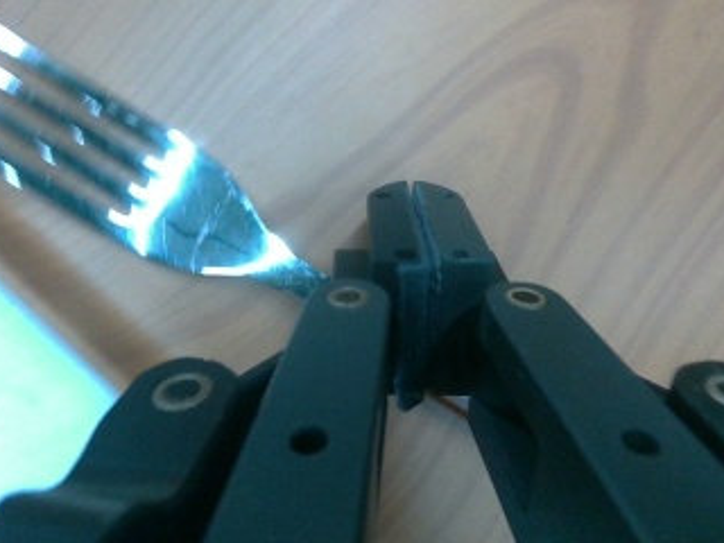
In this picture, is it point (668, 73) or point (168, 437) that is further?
point (668, 73)

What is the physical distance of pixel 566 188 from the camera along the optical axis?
11.5 centimetres

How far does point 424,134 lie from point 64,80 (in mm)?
72

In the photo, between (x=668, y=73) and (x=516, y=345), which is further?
(x=668, y=73)

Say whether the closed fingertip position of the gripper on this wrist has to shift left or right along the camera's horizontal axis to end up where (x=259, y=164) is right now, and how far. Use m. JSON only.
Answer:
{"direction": "left", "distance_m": 0.029}

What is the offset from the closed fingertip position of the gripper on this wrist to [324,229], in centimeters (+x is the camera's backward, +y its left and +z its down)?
(0.3, 1.6, -0.4)

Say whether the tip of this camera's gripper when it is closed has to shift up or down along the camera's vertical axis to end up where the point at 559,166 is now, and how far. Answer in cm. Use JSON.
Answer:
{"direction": "up", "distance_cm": 2.0}

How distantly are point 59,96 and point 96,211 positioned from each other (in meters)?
0.023

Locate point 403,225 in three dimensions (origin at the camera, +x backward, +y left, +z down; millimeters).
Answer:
(-90, -8, -8)

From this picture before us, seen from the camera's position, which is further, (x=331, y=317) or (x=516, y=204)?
(x=516, y=204)

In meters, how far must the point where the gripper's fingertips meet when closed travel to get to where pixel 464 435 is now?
0.045

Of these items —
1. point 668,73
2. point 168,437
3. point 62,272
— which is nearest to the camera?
point 168,437

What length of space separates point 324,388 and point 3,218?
74 millimetres

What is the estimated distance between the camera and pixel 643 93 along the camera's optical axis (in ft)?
0.387

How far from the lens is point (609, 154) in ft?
0.382

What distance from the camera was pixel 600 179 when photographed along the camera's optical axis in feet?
0.381

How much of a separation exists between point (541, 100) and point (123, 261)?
98 millimetres

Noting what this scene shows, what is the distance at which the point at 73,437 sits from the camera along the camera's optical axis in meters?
0.100

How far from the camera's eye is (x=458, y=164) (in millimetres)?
110

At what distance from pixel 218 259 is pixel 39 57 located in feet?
0.165

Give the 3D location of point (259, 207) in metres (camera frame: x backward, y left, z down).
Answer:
(-0.102, 0.021, -0.013)

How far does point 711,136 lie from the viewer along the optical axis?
0.122m

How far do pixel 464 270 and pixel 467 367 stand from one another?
19 millimetres

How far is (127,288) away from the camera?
0.320ft

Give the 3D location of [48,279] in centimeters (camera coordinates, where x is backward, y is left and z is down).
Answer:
(-9.4, 5.9, 0.1)

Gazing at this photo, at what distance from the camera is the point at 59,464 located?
0.327 feet

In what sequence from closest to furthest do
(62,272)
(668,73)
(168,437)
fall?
(168,437) < (62,272) < (668,73)
